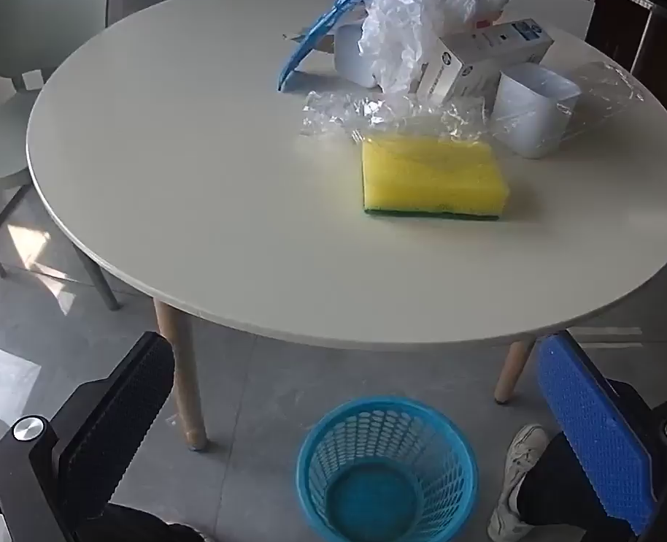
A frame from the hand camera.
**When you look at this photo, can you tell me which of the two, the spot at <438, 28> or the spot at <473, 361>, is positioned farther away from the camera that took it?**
The spot at <473, 361> sits farther back.

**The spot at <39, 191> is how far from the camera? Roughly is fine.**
Approximately 28 centimetres.

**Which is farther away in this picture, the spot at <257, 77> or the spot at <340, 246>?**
I'd go with the spot at <257, 77>.

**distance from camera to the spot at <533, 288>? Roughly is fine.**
Maybe 24 centimetres.

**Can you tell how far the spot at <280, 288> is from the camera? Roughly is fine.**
Roughly 24 centimetres.

